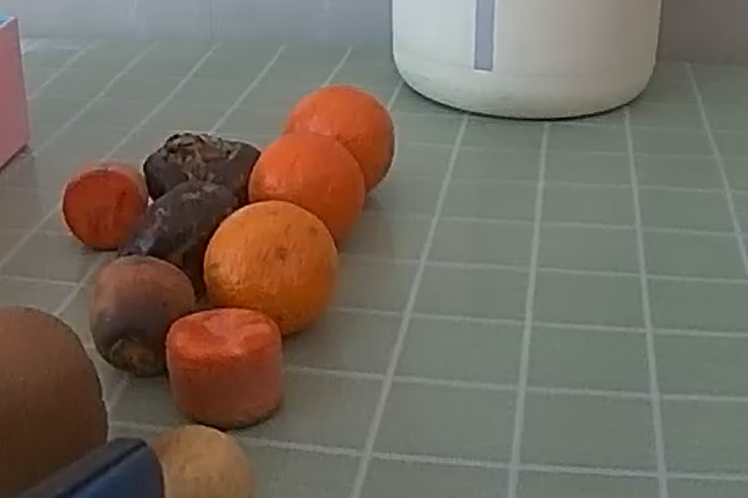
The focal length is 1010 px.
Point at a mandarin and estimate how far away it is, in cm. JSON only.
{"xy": [272, 255], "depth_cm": 27.6}
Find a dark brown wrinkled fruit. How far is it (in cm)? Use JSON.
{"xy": [137, 298], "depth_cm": 26.1}
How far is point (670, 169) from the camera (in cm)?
41.1
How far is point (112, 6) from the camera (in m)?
0.589
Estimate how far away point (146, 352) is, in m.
0.262
